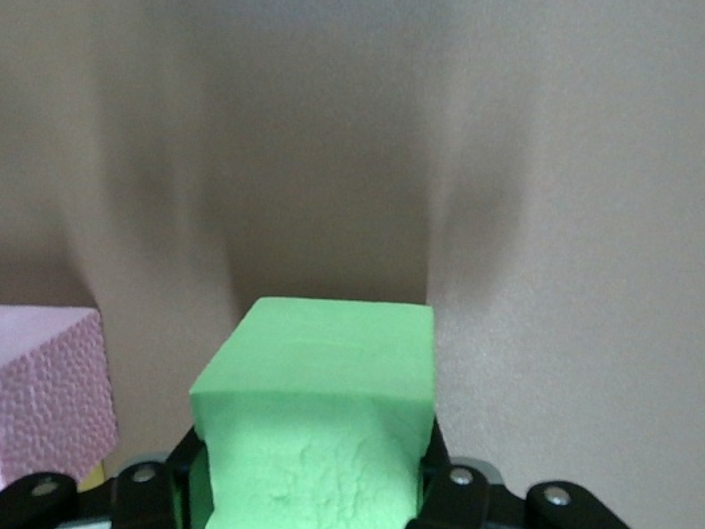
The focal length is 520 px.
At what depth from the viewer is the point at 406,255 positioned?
18.2 centimetres

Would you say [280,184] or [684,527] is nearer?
[280,184]

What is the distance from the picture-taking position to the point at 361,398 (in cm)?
12.1

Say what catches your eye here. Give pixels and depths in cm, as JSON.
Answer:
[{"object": "green block", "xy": [322, 366], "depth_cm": 13.3}, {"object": "pink cube", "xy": [11, 392], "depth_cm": 15.7}]

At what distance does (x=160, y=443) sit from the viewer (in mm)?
215

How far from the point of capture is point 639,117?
162 millimetres

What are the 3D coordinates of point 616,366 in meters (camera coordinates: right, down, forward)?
(0.095, 0.037, 0.185)

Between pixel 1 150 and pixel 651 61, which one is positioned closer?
pixel 651 61

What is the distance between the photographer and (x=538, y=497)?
108 millimetres

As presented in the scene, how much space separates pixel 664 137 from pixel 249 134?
13.6 centimetres

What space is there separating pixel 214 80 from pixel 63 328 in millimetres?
102

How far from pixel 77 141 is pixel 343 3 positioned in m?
0.106

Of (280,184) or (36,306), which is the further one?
(36,306)

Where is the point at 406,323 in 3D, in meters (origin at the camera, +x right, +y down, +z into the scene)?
(0.017, 0.018, 0.161)

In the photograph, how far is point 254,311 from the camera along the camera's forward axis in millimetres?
170

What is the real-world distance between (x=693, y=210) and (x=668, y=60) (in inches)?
1.93

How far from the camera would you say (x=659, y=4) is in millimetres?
152

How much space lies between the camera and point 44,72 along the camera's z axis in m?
0.177
